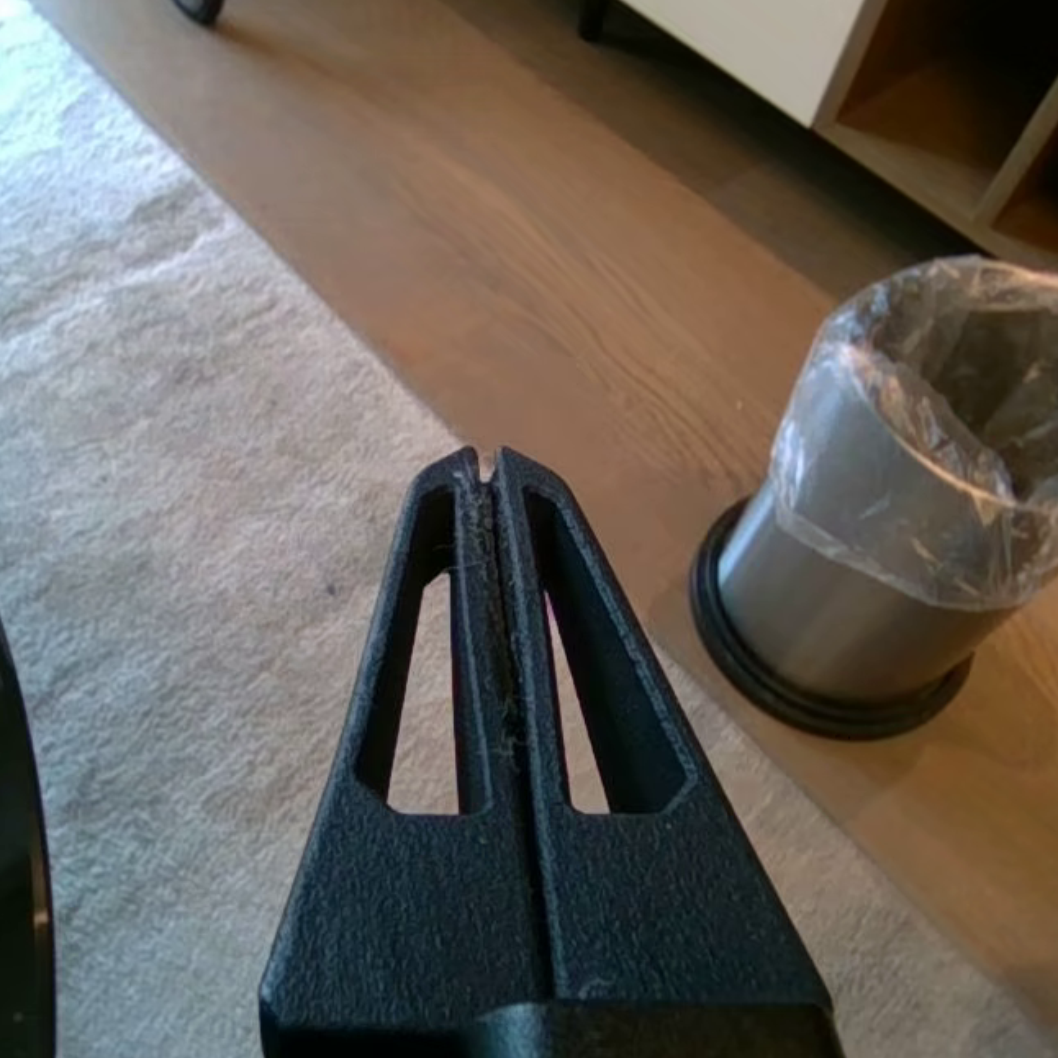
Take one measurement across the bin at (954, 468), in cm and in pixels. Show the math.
Actual size ≈ 20.7 cm
Edges: (855, 295), (1029, 599)
Size in the image = √((1029 - 855)² + (599 - 295)²) = 350 px
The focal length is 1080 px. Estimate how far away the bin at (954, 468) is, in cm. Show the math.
Depth = focal length × actual size / size in the image = 1080 × 20.7 / 350 = 63.9 cm
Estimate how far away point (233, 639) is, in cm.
86.8
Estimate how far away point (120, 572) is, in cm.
89.6
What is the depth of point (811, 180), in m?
1.191
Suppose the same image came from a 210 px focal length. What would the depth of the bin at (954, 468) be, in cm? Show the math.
Depth = focal length × actual size / size in the image = 210 × 20.7 / 350 = 12.4 cm
